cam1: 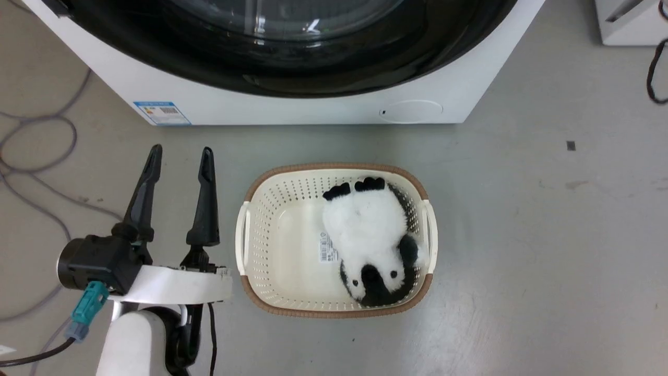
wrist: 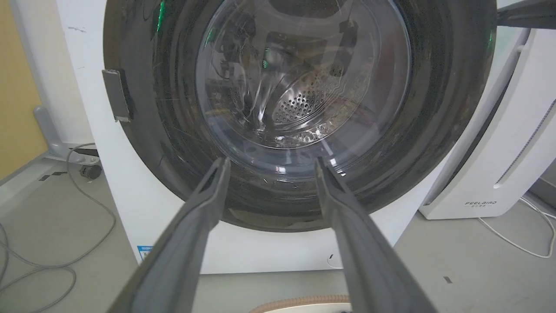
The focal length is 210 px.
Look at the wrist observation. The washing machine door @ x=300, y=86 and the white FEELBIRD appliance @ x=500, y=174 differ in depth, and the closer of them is the washing machine door.
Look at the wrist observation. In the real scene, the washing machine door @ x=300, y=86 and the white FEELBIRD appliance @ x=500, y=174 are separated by 0.776 m, point to point.
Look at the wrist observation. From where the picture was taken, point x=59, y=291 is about 0.457 m away.
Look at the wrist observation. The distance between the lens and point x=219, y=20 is 0.263 m.
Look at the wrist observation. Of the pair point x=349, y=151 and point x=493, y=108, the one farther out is point x=493, y=108.
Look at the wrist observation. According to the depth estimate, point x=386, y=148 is 0.340 m from the camera.
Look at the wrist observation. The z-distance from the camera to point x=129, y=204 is 0.374 m.
